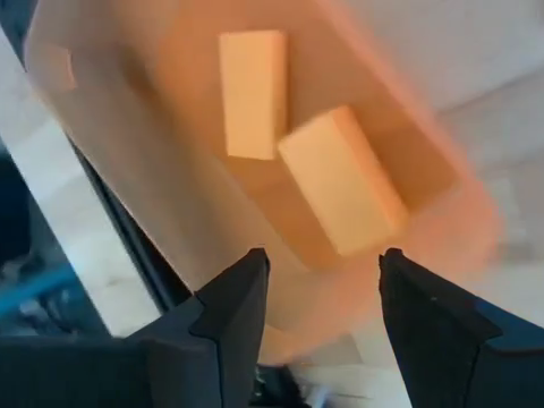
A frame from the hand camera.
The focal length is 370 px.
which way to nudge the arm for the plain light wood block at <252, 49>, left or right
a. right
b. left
b

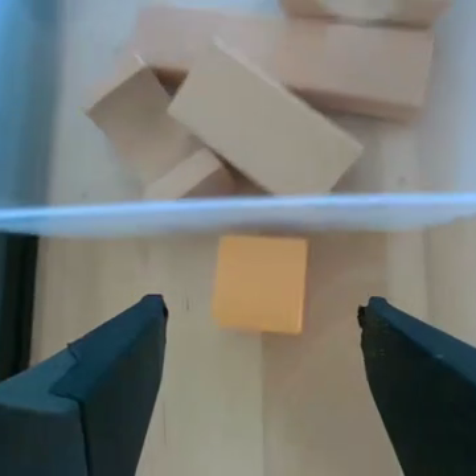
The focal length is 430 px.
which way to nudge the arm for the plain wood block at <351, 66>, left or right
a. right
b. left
a

